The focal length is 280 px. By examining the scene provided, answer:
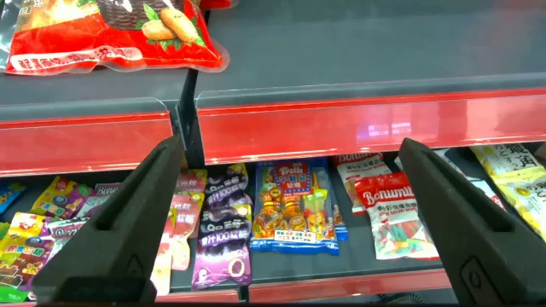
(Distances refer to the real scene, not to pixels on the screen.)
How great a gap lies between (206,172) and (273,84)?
0.450 m

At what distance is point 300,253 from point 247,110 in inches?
14.59

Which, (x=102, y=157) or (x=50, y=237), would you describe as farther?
(x=50, y=237)

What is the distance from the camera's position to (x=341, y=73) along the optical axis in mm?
206

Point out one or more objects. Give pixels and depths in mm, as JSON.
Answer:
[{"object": "shelf", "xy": [358, 119], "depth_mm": 195}, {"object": "snack bag", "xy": [111, 35], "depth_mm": 212}]

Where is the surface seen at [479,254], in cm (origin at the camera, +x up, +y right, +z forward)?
(-2.7, 5.8, 7.8)

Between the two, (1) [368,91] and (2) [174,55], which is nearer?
(1) [368,91]

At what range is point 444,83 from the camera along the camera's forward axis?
0.641 ft

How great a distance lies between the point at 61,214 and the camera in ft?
1.804

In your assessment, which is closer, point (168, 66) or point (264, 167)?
point (168, 66)

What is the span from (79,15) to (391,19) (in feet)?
0.881

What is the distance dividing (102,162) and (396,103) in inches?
8.39

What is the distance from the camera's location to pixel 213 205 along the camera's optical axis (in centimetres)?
57.1

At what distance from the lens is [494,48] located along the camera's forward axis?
0.228 metres

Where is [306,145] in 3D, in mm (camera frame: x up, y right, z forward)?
(8, 24, 201)

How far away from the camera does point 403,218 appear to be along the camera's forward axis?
518 mm

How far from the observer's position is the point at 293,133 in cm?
19.7

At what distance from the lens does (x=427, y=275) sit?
478 mm
